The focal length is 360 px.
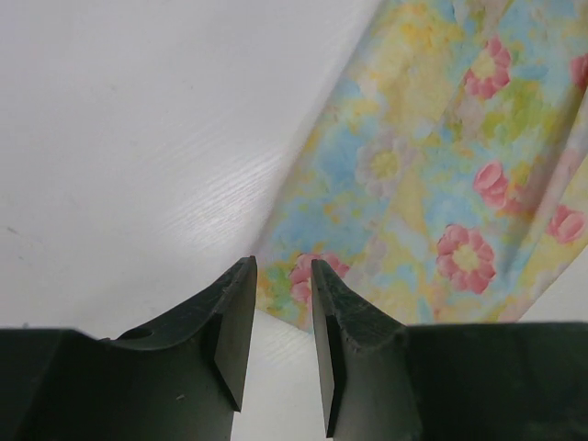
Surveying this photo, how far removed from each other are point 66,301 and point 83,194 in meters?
0.089

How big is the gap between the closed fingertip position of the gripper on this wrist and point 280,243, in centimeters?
13.2

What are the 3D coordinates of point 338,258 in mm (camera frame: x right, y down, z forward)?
(32, 25, 279)

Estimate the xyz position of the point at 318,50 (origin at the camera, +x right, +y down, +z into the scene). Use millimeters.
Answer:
(16, -130, 267)

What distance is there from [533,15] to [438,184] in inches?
5.40

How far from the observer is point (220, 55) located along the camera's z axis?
26.7 centimetres

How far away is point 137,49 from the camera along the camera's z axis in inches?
10.50

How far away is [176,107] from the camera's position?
27.2 cm

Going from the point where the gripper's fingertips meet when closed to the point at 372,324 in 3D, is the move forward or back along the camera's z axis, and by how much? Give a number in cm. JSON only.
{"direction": "back", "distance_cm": 7.1}

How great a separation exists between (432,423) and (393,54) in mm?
279

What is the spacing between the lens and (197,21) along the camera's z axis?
26.4 cm

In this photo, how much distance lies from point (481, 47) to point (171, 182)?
10.00 inches

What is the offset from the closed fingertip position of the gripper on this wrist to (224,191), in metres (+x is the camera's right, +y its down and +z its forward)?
(-0.050, -0.043, 0.130)

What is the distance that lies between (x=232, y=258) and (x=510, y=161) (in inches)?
8.88

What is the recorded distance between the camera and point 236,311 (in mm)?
101

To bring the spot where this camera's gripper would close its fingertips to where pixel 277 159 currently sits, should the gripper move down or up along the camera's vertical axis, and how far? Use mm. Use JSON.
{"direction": "up", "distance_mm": 67}

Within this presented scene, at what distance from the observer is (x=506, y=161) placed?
0.270 m

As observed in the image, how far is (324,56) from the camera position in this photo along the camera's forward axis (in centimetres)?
26.7

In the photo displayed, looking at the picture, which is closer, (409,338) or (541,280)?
(409,338)

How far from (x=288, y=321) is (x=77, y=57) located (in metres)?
0.258

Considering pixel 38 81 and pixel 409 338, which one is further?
pixel 38 81

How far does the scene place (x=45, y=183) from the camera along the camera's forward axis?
0.912 feet

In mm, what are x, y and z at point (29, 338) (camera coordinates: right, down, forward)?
(-25, 11, 34)

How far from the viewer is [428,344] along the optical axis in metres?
0.033
